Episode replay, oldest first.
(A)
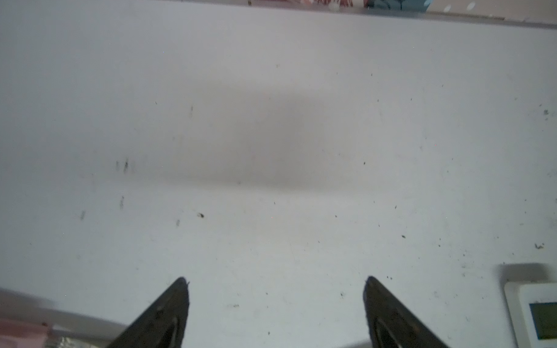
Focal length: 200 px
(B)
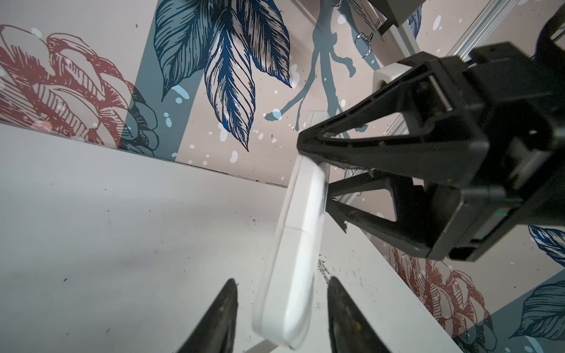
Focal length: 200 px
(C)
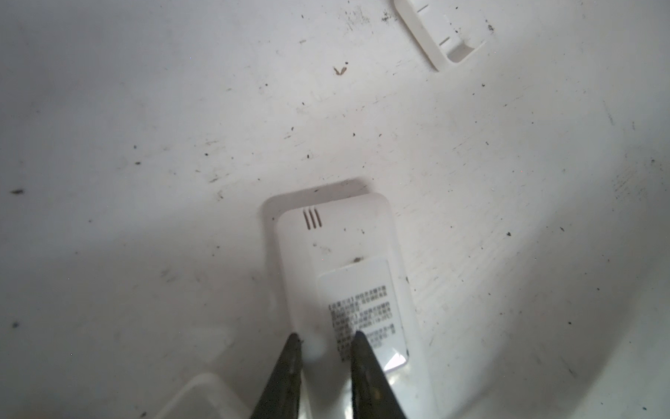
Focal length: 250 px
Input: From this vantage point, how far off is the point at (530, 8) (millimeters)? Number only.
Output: 192
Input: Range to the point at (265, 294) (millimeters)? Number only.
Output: 106
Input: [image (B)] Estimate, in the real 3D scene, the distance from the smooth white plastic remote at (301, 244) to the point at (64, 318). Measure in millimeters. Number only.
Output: 190
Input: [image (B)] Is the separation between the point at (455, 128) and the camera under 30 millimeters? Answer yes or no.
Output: no
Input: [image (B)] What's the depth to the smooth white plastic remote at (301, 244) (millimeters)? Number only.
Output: 86
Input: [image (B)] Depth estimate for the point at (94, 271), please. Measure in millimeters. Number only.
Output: 174
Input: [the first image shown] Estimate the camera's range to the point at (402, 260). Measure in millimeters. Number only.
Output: 210
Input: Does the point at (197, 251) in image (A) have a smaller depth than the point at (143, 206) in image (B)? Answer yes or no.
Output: yes
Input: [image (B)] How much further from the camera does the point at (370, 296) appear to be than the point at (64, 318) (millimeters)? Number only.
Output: 229
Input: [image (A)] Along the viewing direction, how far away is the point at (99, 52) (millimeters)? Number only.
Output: 248
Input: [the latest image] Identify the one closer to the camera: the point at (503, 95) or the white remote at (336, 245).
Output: white remote at (336, 245)
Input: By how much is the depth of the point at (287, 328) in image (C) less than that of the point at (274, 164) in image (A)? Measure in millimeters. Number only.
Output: 118
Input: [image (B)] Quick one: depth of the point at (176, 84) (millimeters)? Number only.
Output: 330
